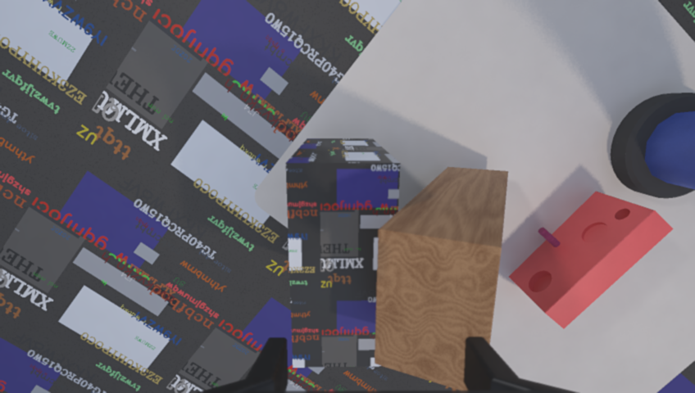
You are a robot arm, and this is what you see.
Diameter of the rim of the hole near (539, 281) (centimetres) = 2.2 centimeters
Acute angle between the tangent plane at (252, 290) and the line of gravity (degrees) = 90 deg
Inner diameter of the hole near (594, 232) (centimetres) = 2.1 centimeters
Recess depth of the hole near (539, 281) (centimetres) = 0.7 centimeters
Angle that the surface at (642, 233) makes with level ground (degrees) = 0 deg
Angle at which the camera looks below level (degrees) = 76 deg
